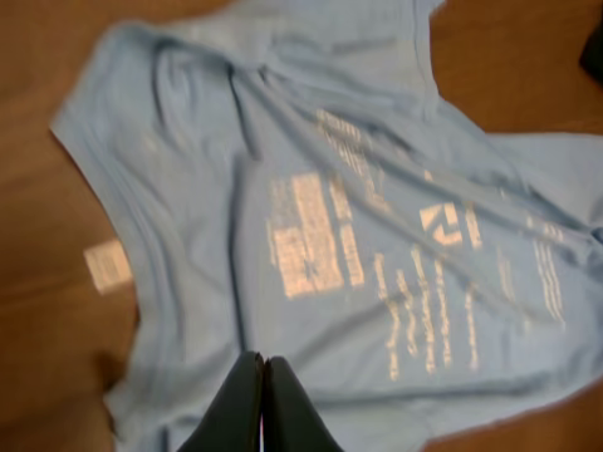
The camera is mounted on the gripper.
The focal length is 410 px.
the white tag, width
23 millimetres.

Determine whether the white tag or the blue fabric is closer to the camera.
The white tag.

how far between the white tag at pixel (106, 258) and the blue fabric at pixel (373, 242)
203 millimetres.

